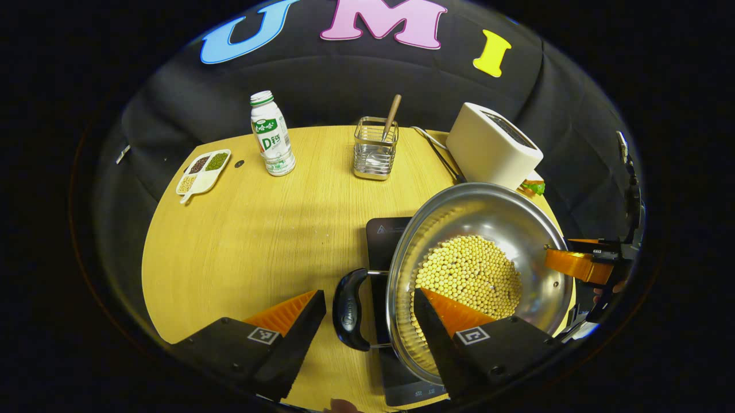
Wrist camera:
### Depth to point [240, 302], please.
It's 8.0in away.

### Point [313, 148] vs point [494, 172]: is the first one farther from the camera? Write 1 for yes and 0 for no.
1

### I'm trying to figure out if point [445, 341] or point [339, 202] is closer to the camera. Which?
Point [445, 341], I think.

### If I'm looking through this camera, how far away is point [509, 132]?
Point [509, 132] sits about 11.2in away.

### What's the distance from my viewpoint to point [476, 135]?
The depth is 12.5in.

